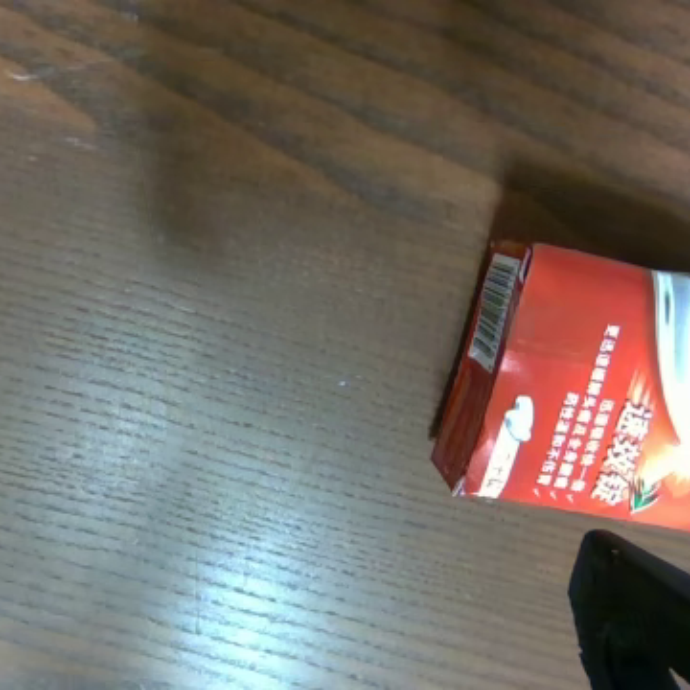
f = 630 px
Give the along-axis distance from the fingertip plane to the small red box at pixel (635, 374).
70 millimeters.
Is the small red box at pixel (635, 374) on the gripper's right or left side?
Right.
